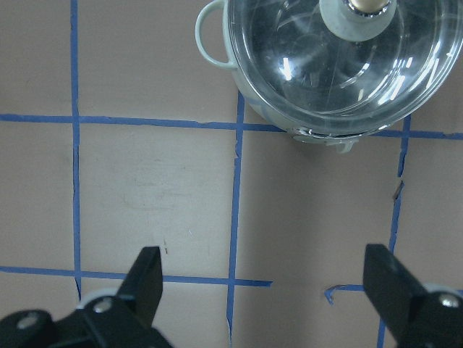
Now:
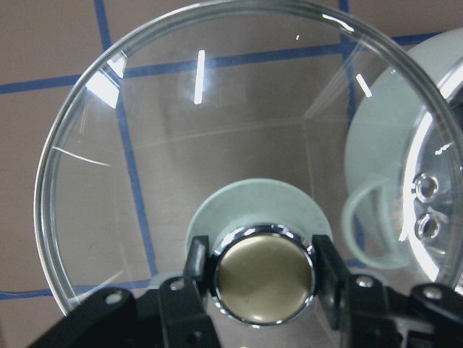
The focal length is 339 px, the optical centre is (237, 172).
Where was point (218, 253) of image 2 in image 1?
moved
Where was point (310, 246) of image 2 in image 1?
moved
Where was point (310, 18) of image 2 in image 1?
out of view
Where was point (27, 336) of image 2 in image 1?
out of view
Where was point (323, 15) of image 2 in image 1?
out of view
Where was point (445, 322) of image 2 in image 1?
on the gripper
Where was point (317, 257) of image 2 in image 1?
on the gripper
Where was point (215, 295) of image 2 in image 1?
moved
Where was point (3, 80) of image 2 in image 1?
out of view
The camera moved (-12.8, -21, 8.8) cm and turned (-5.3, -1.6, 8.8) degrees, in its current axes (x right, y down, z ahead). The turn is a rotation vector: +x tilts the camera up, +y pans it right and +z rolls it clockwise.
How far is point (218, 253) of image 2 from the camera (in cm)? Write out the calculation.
In image 1: it moved, so can't triangulate
Depth by eye ≈ 12.9 cm
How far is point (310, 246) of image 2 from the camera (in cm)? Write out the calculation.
In image 1: it moved, so can't triangulate
Depth by eye ≈ 12.9 cm
